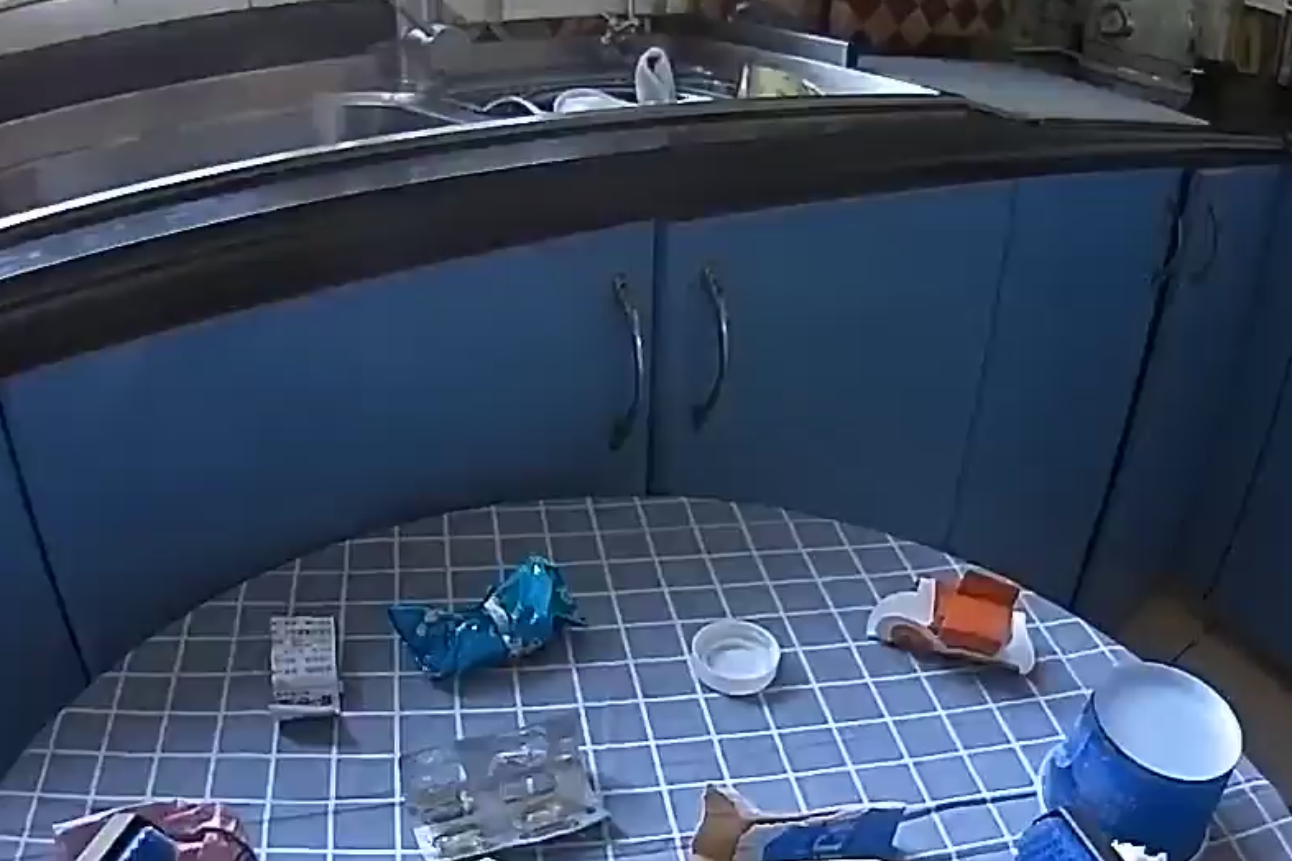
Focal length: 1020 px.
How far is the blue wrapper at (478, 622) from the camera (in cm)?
45.6
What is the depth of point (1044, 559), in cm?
110.4
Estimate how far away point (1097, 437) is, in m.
1.037
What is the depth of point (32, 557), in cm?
43.6
